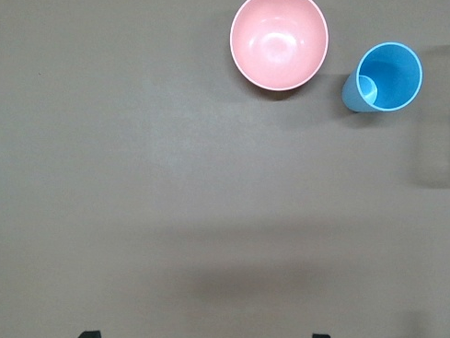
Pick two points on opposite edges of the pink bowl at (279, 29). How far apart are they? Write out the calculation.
Real size ≈ 13.6 cm
Edge pixels: (230, 39), (328, 39)
Size in pixels = 328 − 230 = 98 px
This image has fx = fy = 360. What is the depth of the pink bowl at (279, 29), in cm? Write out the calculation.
Distance from the camera = focal length × real size ÷ size in pixels = 360 × 13.6 ÷ 98 = 50.0 cm
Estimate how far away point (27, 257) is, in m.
0.580
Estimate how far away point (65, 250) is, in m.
0.579
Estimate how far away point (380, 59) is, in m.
0.480
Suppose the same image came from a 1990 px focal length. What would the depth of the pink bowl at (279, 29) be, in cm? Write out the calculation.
Distance from the camera = focal length × real size ÷ size in pixels = 1990 × 13.6 ÷ 98 = 276.2 cm
